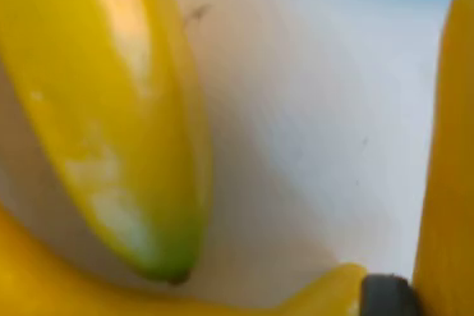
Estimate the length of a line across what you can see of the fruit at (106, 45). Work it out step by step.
True size ≈ 3.5 cm
Opposite edges: (16, 86), (177, 13)
Apparent size = √((177 − 16)² + (86 − 13)²) = 177 px
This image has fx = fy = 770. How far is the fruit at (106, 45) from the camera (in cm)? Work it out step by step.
Depth = focal length × true size / apparent size = 770 × 3.5 / 177 = 15.2 cm
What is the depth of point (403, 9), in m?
0.186
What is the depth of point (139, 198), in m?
0.161
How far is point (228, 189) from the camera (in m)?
0.191
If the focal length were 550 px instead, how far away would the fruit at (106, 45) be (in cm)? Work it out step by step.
Depth = focal length × true size / apparent size = 550 × 3.5 / 177 = 10.9 cm
